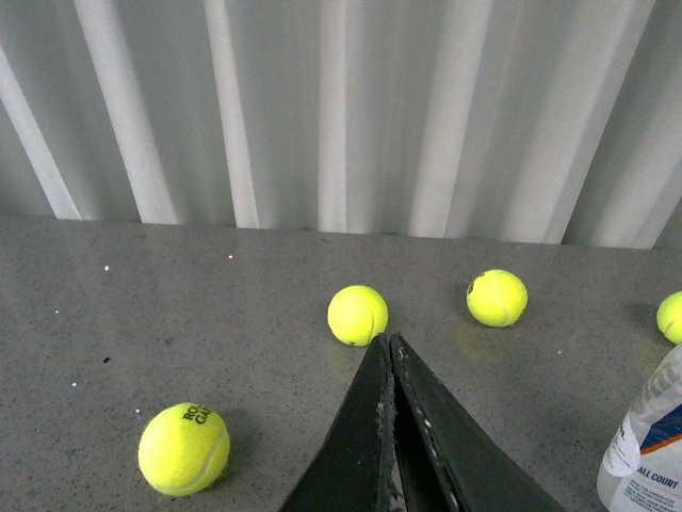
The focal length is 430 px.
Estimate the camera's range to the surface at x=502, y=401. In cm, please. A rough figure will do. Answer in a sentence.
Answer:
From where the picture was taken, the surface at x=502, y=401 is about 43 cm away.
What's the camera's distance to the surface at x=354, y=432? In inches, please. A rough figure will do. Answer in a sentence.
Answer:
Looking through the camera, the surface at x=354, y=432 is about 3 in away.
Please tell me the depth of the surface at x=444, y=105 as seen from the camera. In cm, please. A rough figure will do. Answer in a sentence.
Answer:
From the lens, the surface at x=444, y=105 is about 58 cm away.
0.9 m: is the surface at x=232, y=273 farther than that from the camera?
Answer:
Nope.
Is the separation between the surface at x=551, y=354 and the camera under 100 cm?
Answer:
Yep.
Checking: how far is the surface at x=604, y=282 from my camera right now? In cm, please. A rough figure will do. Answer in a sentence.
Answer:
From the lens, the surface at x=604, y=282 is about 62 cm away.
